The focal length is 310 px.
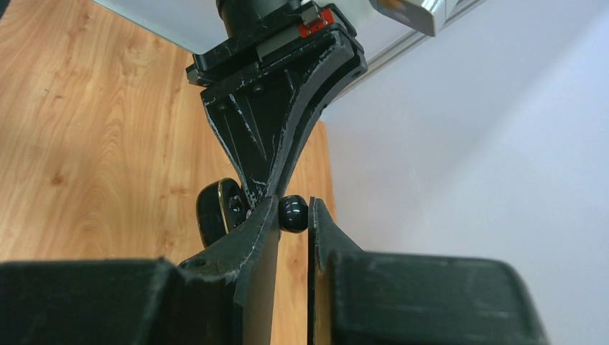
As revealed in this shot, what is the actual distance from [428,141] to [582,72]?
27.3cm

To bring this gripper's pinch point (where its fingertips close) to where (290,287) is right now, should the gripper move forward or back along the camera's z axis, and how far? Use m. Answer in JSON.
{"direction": "back", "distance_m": 0.106}

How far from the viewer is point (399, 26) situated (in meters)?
0.741

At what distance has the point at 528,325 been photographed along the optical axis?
1.20 inches

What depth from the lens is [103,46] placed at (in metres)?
0.532

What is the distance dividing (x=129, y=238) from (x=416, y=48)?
2.456ft

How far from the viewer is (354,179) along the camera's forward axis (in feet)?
2.638

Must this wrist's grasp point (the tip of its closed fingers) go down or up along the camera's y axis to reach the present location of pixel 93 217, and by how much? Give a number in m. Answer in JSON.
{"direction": "down", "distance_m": 0.047}

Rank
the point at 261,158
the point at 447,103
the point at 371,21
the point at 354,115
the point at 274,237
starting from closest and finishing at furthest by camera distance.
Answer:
the point at 274,237 → the point at 261,158 → the point at 447,103 → the point at 371,21 → the point at 354,115

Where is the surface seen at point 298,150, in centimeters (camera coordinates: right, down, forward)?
(-0.2, -1.4, 21.5)

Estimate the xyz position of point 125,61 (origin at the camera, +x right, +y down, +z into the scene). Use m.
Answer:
(-0.317, -0.197, 0.551)

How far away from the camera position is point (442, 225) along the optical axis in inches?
24.15

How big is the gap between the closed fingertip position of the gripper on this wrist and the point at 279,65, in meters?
0.083

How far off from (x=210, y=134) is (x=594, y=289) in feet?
2.224

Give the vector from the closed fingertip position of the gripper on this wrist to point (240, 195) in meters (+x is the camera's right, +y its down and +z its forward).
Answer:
(-0.036, -0.001, 0.063)

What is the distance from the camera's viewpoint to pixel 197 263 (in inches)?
2.96

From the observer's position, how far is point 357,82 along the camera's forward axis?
2.872ft

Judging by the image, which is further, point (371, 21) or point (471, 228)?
point (371, 21)

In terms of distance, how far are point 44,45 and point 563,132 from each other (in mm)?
841

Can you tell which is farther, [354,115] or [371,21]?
[354,115]

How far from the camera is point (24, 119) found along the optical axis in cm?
41.3

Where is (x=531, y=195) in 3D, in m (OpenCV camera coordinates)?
(0.392, 0.043, 0.519)

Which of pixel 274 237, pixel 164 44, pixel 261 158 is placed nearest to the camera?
pixel 274 237

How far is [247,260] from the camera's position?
0.076 m

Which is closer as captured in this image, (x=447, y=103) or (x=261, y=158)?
(x=261, y=158)

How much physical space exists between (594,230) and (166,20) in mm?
853

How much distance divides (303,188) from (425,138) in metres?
0.305
